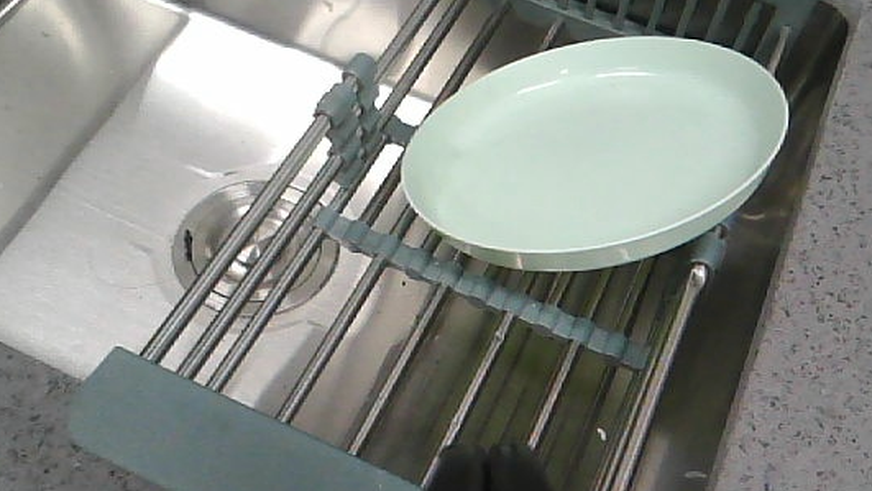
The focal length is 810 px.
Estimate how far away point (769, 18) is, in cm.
44.1
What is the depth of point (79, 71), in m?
0.601
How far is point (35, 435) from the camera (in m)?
0.279
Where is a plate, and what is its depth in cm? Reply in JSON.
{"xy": [592, 155], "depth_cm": 41.3}
